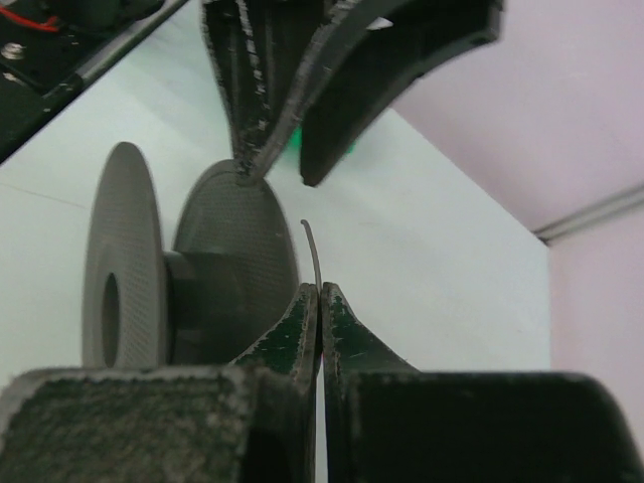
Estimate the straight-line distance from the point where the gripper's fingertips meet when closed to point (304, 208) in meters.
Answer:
0.35

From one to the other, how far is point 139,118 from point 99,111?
1.39 inches

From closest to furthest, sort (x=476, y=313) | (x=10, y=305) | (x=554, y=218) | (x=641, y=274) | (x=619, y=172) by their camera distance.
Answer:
(x=10, y=305) < (x=476, y=313) < (x=641, y=274) < (x=619, y=172) < (x=554, y=218)

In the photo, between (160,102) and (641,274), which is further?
(641,274)

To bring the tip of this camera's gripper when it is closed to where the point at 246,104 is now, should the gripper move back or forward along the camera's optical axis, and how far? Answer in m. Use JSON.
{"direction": "forward", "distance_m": 0.040}

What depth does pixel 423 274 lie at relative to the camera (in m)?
0.57

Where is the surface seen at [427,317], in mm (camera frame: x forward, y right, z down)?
(540, 131, 95)

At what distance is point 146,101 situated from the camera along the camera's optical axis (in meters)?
0.43

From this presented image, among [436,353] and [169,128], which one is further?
[436,353]

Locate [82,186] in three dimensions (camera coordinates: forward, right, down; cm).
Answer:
(36.0, -20.1, -4.6)

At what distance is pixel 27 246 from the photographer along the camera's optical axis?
0.32m

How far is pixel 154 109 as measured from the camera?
43.0cm

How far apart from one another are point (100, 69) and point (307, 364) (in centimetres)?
43.2

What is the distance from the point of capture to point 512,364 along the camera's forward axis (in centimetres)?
60.4

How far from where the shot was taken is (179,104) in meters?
0.45

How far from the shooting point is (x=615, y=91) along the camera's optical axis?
2.029 feet

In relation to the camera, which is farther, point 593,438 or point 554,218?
point 554,218

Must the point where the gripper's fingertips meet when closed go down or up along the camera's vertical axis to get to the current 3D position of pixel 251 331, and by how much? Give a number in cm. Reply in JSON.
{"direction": "down", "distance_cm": 3.0}

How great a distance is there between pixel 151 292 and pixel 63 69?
311 millimetres

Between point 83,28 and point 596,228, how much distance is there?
81.4cm

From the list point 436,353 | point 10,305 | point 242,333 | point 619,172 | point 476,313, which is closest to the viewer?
point 242,333

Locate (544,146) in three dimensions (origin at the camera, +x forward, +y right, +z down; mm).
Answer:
(719, 372, -158)

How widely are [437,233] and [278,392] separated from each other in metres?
0.60

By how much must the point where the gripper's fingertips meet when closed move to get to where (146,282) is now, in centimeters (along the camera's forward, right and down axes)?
(3.4, -7.4, 0.0)

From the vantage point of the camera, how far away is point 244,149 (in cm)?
19.7

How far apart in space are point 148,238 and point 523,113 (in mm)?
669

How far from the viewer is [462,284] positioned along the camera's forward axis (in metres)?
0.61
